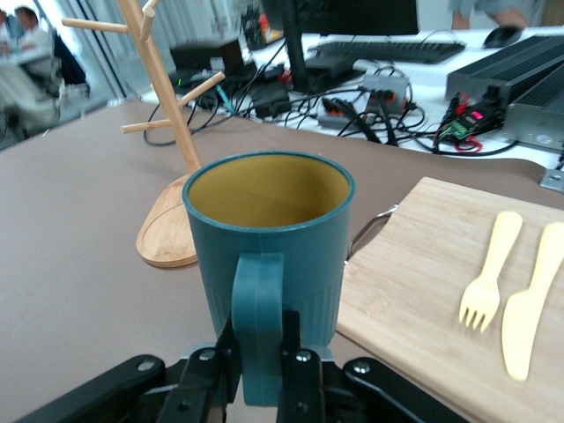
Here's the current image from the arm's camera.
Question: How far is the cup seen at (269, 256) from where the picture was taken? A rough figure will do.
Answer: 13 centimetres.

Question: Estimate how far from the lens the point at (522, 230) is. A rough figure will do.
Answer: 34 centimetres.

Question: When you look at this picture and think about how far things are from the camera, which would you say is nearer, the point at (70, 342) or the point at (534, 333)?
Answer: The point at (534, 333).

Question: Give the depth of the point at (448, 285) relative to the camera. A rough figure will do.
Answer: 30 centimetres.

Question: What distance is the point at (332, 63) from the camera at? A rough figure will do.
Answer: 86 centimetres.

